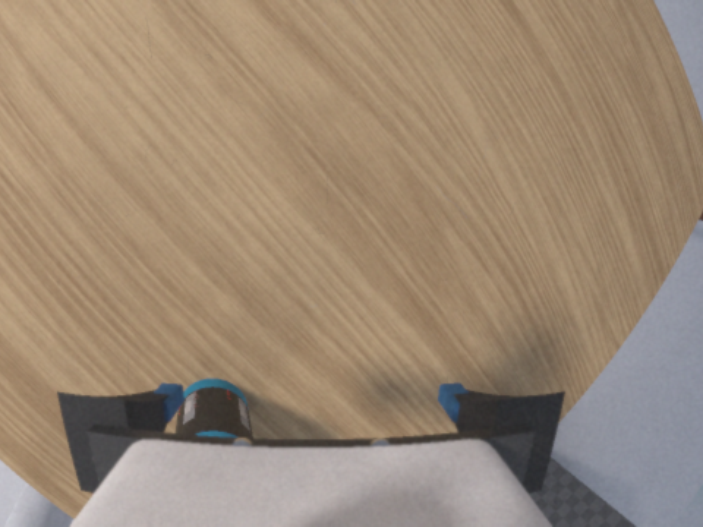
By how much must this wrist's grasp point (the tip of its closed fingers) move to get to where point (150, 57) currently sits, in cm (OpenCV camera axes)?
(-12.6, -19.7, 9.7)

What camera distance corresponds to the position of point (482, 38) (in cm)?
32.1

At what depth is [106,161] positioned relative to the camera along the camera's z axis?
247 millimetres

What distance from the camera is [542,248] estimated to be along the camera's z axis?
0.379 metres

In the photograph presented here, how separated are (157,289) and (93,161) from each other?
0.344 ft

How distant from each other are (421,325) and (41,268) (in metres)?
0.310

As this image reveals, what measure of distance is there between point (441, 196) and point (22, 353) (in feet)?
1.200

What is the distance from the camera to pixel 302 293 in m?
0.310

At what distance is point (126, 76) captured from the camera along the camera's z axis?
0.240 meters

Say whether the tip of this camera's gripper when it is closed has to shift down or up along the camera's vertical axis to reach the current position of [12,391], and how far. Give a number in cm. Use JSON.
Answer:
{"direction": "down", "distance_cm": 5.9}

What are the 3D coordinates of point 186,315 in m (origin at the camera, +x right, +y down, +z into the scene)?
(-0.121, 0.039, 0.285)

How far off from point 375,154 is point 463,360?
0.670ft

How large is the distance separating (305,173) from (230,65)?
0.098m

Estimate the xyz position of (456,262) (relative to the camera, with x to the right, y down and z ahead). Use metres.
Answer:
(0.090, -0.001, 0.349)

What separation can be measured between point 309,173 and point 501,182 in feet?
0.573

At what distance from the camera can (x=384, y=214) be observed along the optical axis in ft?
1.050

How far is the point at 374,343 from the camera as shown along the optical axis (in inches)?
13.29

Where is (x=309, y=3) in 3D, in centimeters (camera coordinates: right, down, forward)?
(-2.7, -19.9, 27.1)

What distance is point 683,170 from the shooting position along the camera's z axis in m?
0.457

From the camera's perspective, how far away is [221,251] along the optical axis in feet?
0.937
